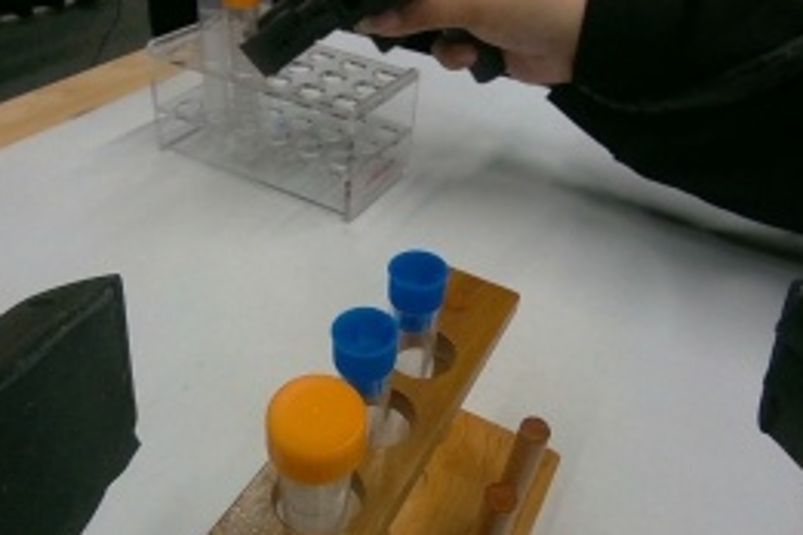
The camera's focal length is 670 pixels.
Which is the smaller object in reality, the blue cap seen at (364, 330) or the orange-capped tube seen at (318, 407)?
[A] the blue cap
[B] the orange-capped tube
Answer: A
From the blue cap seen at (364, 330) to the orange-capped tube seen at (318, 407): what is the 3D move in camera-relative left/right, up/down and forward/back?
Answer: left by 9 mm, down by 14 mm, back by 26 mm
